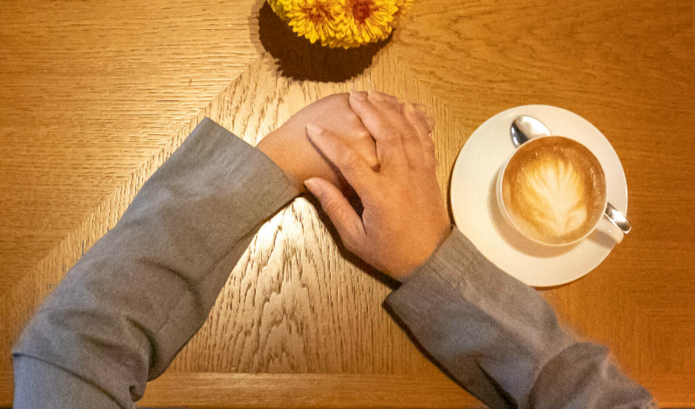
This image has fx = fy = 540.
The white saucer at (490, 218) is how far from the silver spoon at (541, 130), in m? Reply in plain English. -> The distance from the silver spoon at (541, 130) to the white saucer at (490, 218) is 0.087 metres.
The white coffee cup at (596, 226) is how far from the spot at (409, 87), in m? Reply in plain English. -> The distance from the spot at (409, 87) to the white coffee cup at (596, 226) is 0.197 metres.
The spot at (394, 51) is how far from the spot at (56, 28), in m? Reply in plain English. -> The distance from the spot at (56, 28) to the spot at (394, 51) is 0.296 metres.
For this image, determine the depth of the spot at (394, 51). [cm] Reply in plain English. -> Looking through the camera, the spot at (394, 51) is about 47.9 centimetres away.
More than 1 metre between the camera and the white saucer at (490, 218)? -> Nope
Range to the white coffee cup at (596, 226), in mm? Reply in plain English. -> From the viewpoint of this photo, the white coffee cup at (596, 226) is 445 millimetres away.
